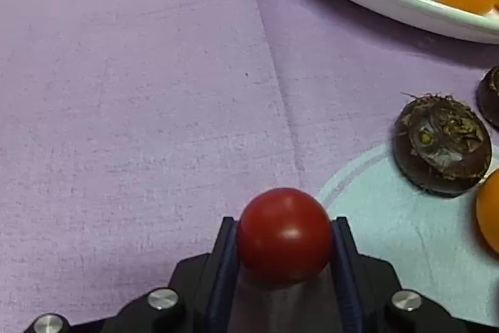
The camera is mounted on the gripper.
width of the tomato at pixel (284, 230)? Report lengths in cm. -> 2.7 cm
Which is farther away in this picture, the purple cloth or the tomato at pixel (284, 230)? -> The purple cloth
